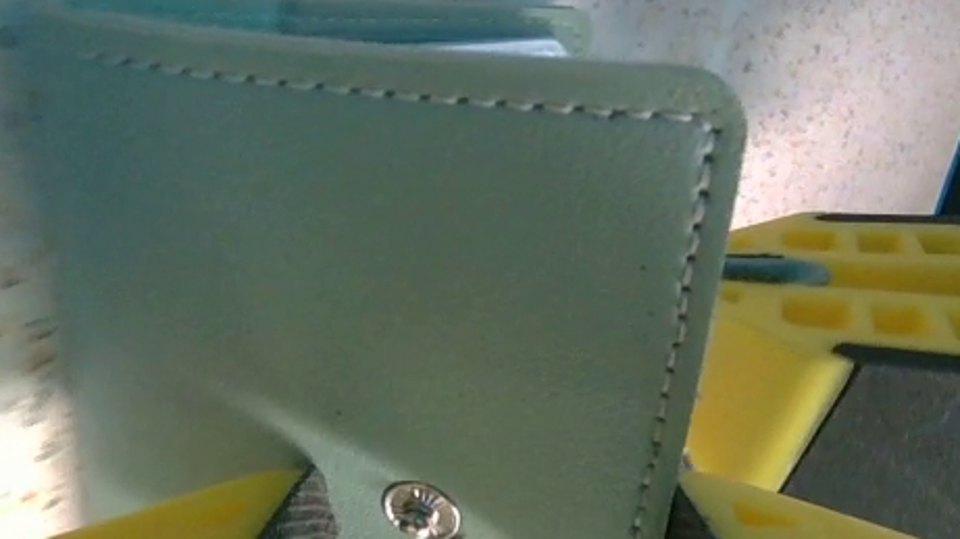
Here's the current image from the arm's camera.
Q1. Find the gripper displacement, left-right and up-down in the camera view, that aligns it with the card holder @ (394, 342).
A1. 9 mm left, 24 mm up

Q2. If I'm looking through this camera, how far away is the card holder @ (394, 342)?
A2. 81 mm

